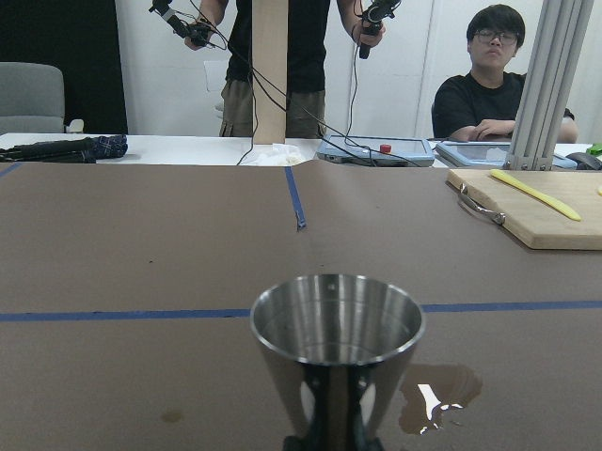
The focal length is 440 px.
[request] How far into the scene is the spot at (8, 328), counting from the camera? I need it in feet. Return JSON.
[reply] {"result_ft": 1.0}
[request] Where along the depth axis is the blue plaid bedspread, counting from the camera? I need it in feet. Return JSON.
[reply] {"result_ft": null}
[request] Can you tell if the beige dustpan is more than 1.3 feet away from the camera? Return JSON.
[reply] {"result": null}
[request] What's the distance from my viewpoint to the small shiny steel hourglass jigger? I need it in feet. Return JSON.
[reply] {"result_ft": 0.6}
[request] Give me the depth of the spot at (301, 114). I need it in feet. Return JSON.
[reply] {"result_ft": 5.2}
